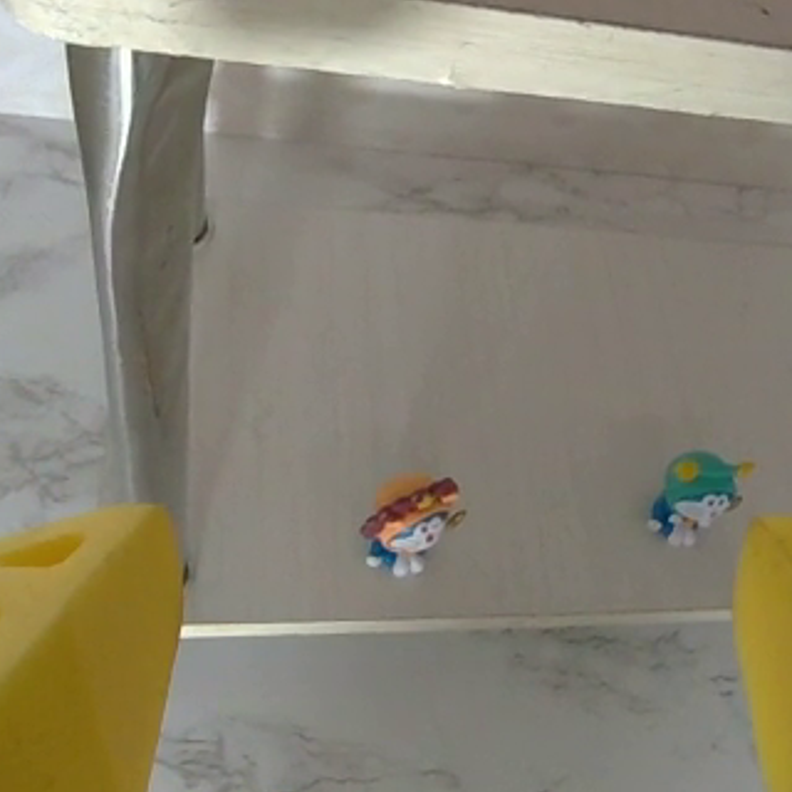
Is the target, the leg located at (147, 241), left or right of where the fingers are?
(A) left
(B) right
A
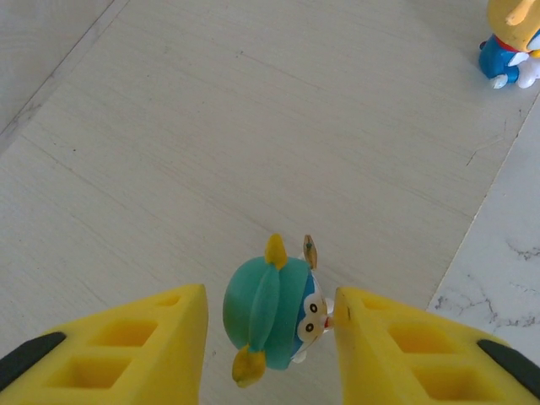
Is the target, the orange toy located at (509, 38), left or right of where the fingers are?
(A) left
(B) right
B
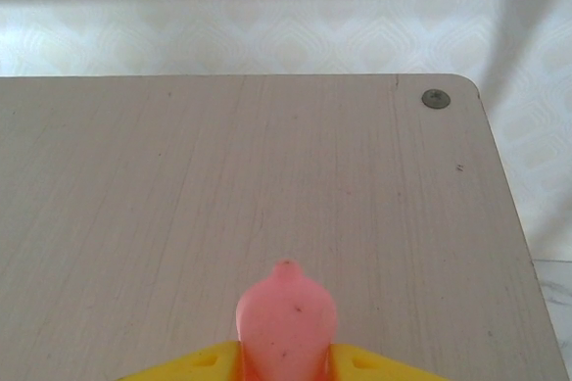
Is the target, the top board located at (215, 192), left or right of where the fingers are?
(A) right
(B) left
B
